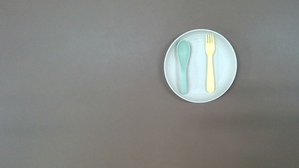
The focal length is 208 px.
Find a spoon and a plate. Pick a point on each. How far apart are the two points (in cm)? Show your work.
Spoon: pixel (183, 66), depth ≈ 58.1 cm
Plate: pixel (200, 90), depth ≈ 60.7 cm
Gap across the image ≈ 8.2 cm
Depth gap = 60.7 - 58.1 = 2.6 cm
Straight-line distance = √(gap across the image² + depth gap²) = √(8.2² + 2.6²) = 8.6 cm
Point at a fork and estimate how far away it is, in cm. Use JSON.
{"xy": [210, 64], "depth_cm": 58.3}
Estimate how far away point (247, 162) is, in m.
0.647
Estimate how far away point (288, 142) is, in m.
0.626
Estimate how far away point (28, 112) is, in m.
0.654
